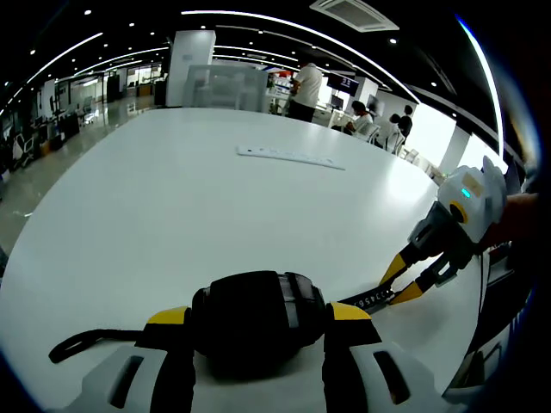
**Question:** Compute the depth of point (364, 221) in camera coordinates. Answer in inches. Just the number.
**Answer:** 10.9

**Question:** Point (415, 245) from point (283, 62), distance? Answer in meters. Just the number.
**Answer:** 6.431

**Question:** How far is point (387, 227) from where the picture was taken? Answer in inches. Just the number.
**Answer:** 11.2

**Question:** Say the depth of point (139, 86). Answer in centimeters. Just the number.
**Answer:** 359.7

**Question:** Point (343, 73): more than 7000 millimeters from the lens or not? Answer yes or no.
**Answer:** No

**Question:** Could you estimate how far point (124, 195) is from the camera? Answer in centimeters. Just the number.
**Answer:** 21.1

